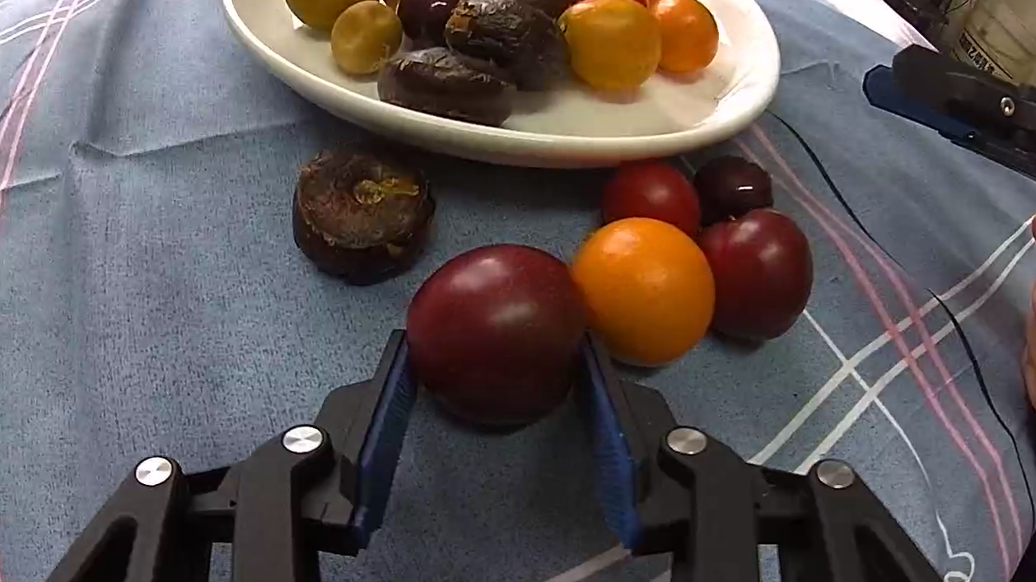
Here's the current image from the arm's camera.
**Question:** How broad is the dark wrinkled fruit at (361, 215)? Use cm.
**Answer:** I'd put it at 3.8 centimetres.

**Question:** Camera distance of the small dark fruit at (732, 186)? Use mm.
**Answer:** Close to 152 millimetres.

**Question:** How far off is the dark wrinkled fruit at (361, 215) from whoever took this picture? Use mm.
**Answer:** Depth: 131 millimetres.

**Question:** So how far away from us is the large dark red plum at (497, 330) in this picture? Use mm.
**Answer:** 97 millimetres.

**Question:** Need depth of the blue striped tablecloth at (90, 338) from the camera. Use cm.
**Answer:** 10.8 centimetres, roughly.

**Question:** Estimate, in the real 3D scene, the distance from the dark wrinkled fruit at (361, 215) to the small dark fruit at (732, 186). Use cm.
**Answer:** roughly 11.5 centimetres

